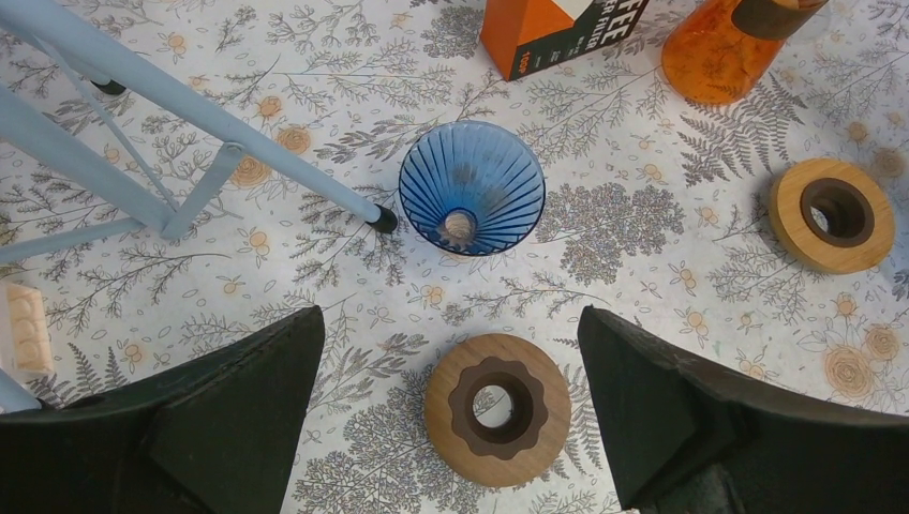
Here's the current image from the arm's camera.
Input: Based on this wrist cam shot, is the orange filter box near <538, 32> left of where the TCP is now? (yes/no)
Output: No
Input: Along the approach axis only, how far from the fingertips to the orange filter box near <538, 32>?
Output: 295 mm
